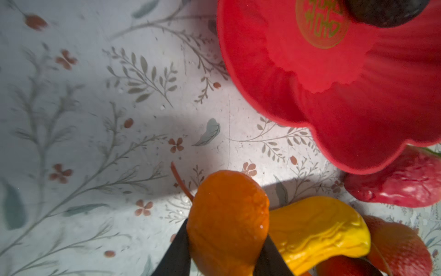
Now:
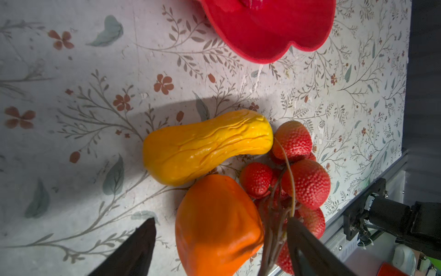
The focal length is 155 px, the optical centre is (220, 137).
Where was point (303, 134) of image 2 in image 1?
[421, 253]
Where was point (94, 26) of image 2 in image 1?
[199, 130]
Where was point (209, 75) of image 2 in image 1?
[291, 157]
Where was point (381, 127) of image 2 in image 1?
out of view
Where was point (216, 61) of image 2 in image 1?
[300, 142]
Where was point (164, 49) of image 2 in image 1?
[252, 139]
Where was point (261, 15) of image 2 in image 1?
[354, 91]
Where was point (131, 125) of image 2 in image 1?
hidden
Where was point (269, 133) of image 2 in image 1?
[368, 240]
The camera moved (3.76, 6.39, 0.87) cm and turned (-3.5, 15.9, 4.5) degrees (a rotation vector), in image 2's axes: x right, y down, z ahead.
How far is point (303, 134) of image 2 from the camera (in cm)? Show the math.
Match in image 1: (421, 253)
Lens distortion: small, but non-square pixels can throw off triangulation
Depth ≈ 14.7 cm
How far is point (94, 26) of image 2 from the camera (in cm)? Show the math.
Match in image 1: (199, 130)
Lens distortion: small, but non-square pixels can throw off triangulation
Depth ≈ 11.1 cm
